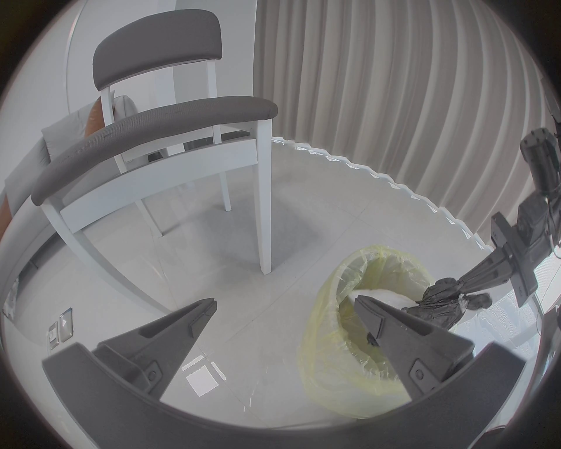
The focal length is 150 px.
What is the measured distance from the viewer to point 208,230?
62.0cm

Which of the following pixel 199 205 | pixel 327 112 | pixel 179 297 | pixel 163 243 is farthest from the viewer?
pixel 327 112

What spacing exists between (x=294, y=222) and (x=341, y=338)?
1.775 ft

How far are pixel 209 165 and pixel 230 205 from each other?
57.6 cm

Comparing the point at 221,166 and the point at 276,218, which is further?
the point at 276,218

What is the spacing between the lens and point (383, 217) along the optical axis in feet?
2.386

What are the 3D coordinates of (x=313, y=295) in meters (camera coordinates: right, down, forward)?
(0.104, 0.219, 0.438)

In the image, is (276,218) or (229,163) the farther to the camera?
(276,218)

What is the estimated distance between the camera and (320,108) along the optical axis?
1194 mm

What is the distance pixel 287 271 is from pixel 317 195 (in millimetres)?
510

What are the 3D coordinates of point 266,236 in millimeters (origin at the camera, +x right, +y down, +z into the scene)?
(-33, 29, 372)

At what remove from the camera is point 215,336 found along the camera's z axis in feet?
1.105

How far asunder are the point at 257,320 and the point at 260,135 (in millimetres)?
439

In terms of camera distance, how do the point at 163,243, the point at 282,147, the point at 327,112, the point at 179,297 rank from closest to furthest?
the point at 179,297 → the point at 163,243 → the point at 327,112 → the point at 282,147

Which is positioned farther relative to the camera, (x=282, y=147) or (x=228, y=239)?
(x=282, y=147)

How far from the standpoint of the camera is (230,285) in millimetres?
452

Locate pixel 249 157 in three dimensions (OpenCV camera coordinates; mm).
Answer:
(-47, -106, 221)

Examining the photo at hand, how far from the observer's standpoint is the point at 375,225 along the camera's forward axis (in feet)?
2.234

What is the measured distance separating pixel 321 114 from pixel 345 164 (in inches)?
21.76

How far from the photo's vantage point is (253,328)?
0.364 meters

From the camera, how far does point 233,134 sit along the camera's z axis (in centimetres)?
179.0

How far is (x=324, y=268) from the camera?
1.668ft

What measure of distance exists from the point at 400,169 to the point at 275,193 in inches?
39.95
